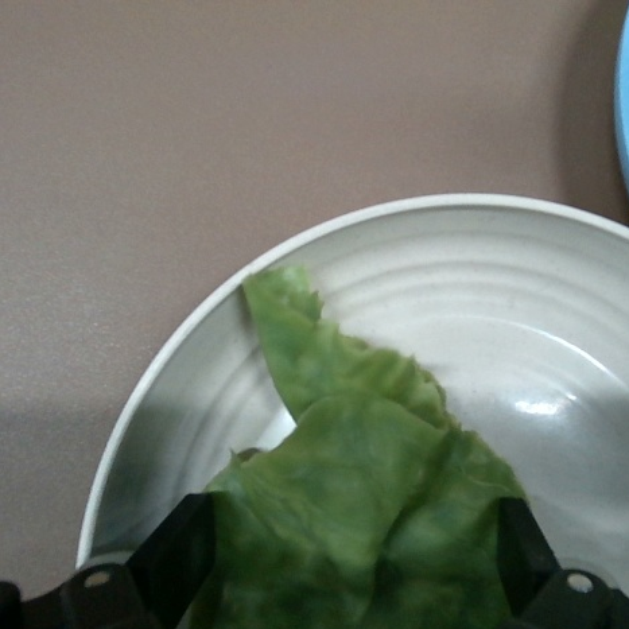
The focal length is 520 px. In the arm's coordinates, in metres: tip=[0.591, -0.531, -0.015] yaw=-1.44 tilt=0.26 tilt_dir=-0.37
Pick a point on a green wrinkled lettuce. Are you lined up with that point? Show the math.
Green wrinkled lettuce: pixel (357, 528)
Going straight down, the gripper lands at: (358, 526)
Error right in the image ≈ -0.002 m
Error up in the image ≈ 0.008 m
Image right, in the arm's axes = (cos(yaw), sin(yaw)) = (cos(-1.44), sin(-1.44)) = (0.130, -0.991)
Image up, in the arm's axes = (-sin(yaw), cos(yaw)) = (0.991, 0.130)
Move = error right × image right + error up × image up = -0.002 × (0.130, -0.991) + 0.008 × (0.991, 0.130) = (0.008, 0.003) m
Target = tip + move = (0.591, -0.531) + (0.008, 0.003) = (0.599, -0.528) m
Length of the move = √(0.008² + 0.003²) = 0.009 m
Lined up (within 0.02 m)? 0.009 < 0.02, so yes
